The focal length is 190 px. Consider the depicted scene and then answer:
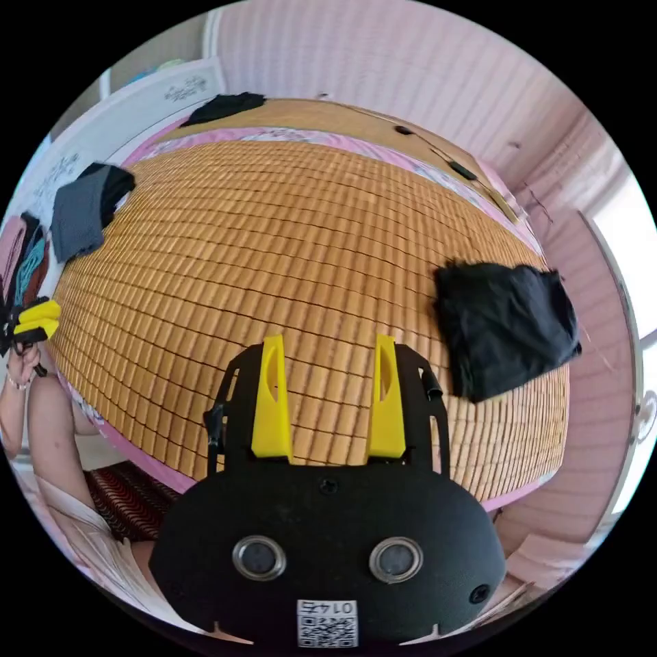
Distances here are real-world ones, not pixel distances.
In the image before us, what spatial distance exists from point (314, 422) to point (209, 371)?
14.7cm

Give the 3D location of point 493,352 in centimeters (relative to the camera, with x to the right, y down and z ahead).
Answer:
(24.4, 2.6, 22.3)

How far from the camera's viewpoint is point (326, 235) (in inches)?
11.68

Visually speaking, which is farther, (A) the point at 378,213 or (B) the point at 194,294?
(A) the point at 378,213

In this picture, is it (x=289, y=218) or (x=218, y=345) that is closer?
(x=218, y=345)

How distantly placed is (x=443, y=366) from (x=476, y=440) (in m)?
0.146

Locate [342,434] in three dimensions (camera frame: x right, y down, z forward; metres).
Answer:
(0.017, 0.122, 0.216)

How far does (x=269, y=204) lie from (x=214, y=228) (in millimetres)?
112

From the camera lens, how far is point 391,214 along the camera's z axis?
33.8 cm

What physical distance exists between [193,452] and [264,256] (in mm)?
293

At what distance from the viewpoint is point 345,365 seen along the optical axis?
240 mm

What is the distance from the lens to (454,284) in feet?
0.863

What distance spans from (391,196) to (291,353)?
41.2 centimetres

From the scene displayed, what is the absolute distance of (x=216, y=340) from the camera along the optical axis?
0.227 metres

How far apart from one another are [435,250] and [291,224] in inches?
11.03

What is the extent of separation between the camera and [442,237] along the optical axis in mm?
347

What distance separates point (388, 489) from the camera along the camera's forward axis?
1.64 inches

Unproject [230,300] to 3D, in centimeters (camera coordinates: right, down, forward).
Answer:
(-13.6, -4.8, 24.4)

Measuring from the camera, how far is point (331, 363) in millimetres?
238

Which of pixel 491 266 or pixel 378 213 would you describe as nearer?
pixel 491 266

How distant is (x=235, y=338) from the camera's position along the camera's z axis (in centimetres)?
23.1
